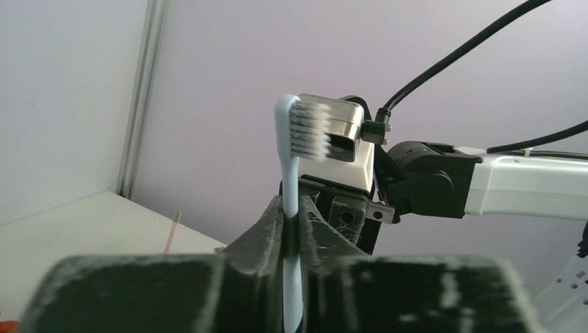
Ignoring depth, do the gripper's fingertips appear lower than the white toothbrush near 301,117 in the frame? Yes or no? yes
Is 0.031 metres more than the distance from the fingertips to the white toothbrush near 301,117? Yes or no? no
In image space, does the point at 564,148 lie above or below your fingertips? above
